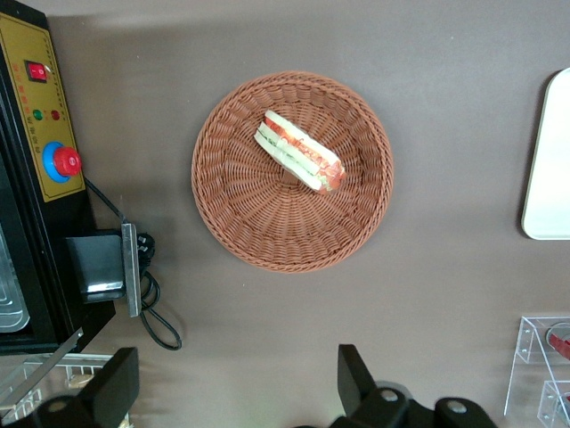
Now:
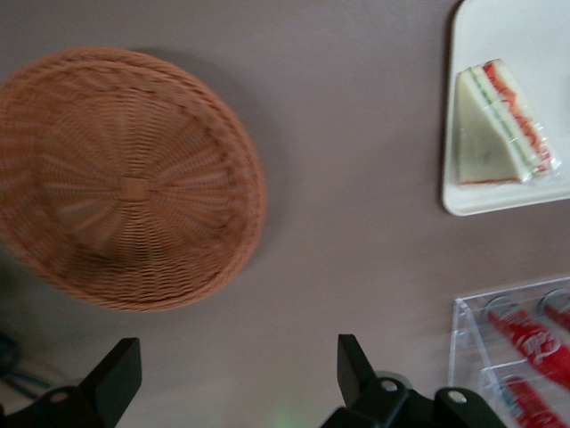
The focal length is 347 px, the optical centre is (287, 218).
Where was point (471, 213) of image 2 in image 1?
[546, 239]
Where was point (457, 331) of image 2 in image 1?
[519, 347]
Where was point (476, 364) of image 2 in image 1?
[534, 384]
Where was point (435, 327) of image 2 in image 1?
[499, 341]
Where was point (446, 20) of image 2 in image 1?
[541, 87]
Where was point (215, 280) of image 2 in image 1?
[337, 254]
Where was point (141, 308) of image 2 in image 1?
[274, 266]
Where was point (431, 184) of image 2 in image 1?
[513, 209]
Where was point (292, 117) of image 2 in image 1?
[414, 140]
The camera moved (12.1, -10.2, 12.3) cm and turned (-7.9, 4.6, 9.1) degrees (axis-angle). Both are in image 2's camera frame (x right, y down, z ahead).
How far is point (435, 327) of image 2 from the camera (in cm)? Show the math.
Match in image 1: (499, 341)
Lens distortion: small
Without the rotation = (499, 341) rotated by (7.9, -4.6, -9.1) degrees = (468, 255)
Shift in y = 255 - 327 = -72 px
Pixels from centre = 255 - 218 = 37 px
Depth = (focal length * move down - pixels from centre * move ahead) / shift = (347 * (-10.2) - 37 * 12.3) / (-72) = (-3539.4 - 455.1) / (-72) = -3994.5 / (-72) = 55.5 cm
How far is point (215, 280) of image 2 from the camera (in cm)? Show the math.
Match in image 1: (337, 254)
Lens distortion: small
Without the rotation = (337, 254) rotated by (7.9, -4.6, -9.1) degrees = (310, 200)
Shift in x = 310 - 215 = 95 px
Pixels from centre = 310 - 287 = 23 px
Depth = (focal length * move right - pixels from centre * move ahead) / shift = (347 * 12.1 - 23 * 12.3) / 95 = (4198.7 - 282.9) / 95 = 3915.8 / 95 = 41.2 cm
